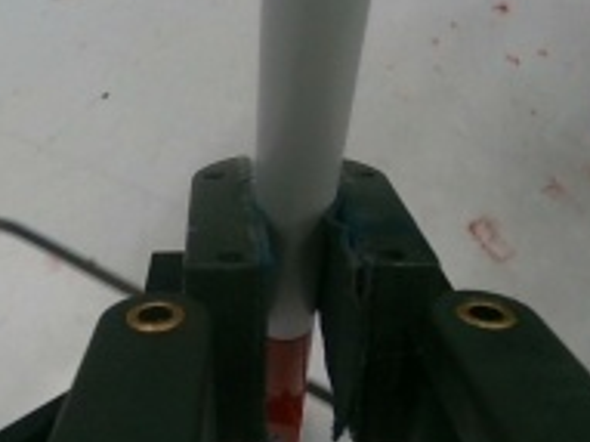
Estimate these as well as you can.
Input: Can you tell if the surface at (353, 329) is more than 2 inches away from the camera?
Output: yes
Input: Depth estimate for the surface at (366, 295), please. (Unit: inches)
Output: 3.1 inches
Input: The surface at (576, 41) is how far from the camera? (Unit: inches)
Output: 9.1 inches
Input: What's the length of the vector from the surface at (41, 47) to the surface at (84, 279)? (Unit: inches)
Output: 3.7 inches
Input: distance from camera to the surface at (332, 310)? (Unit: inches)
Output: 3.6 inches
Input: Depth of the surface at (189, 369) from the viewer? (Unit: inches)
Output: 2.6 inches
Input: Which has more distance from the camera: the surface at (41, 47) or the surface at (84, 279)?
Output: the surface at (41, 47)
